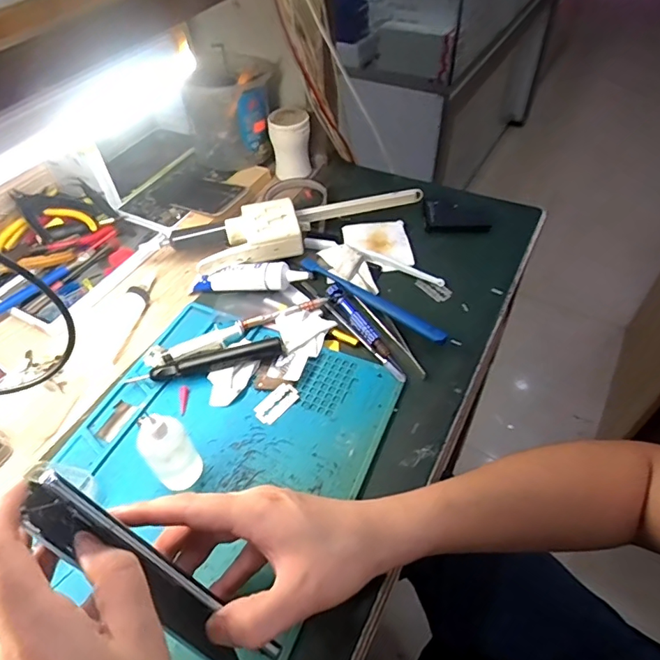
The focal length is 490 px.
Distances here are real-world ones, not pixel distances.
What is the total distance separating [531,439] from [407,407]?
0.997 meters

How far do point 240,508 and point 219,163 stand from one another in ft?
1.772

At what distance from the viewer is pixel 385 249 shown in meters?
0.583

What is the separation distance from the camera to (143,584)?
9.09 inches

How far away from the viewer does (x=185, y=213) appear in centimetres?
63.3

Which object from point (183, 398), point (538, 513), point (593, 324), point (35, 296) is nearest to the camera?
point (538, 513)

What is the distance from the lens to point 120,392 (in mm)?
456

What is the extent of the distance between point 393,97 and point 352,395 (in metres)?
1.137

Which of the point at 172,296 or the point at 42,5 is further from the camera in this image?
the point at 172,296

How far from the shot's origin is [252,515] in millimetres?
284

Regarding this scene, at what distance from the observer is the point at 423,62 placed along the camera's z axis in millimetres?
1205

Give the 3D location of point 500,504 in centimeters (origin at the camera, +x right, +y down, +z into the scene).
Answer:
(11.3, 11.6, 32.4)

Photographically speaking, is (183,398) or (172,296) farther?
(172,296)

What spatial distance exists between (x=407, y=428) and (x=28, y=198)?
545 millimetres

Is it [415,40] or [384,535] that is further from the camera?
[415,40]

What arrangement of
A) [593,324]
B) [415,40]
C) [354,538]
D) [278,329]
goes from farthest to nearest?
[593,324] → [415,40] → [278,329] → [354,538]

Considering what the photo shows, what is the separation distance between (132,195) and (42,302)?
0.210 metres

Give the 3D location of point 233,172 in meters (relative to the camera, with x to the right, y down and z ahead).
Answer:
(-0.139, -0.226, 0.698)

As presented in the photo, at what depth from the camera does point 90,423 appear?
17.27 inches

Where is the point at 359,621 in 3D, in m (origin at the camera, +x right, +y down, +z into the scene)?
(0.021, 0.203, 0.338)

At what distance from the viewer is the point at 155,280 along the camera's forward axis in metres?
0.570

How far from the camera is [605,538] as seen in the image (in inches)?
14.02

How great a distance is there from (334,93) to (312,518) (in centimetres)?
52.6
